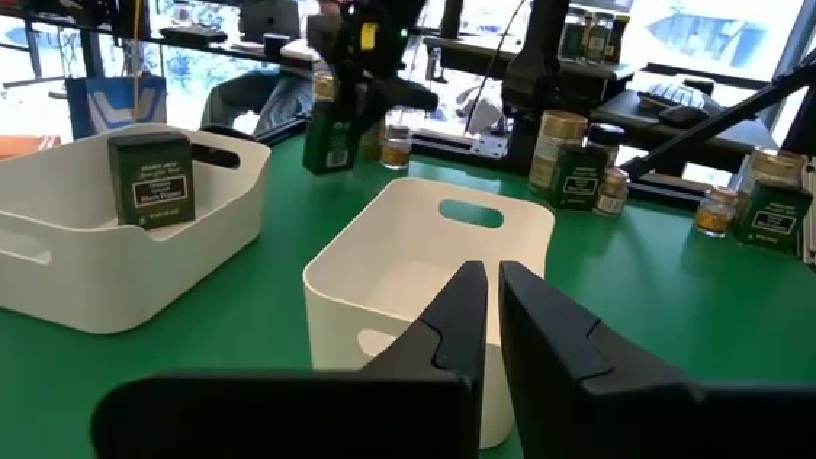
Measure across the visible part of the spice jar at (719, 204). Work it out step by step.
Real span ≈ 6.5 cm
Edge pixels: (706, 234), (727, 188)
Span in the image = √((727 - 706)² + (234 - 188)²) = 51 px
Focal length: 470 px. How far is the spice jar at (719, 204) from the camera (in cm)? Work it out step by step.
Distance from the camera = focal length × real span / span in the image = 470 × 6.5 / 51 = 59.9 cm
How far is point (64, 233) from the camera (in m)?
0.266
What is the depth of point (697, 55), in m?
2.911
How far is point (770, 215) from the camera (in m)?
0.573
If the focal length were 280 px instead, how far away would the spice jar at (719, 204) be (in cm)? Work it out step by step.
Distance from the camera = focal length × real span / span in the image = 280 × 6.5 / 51 = 35.7 cm
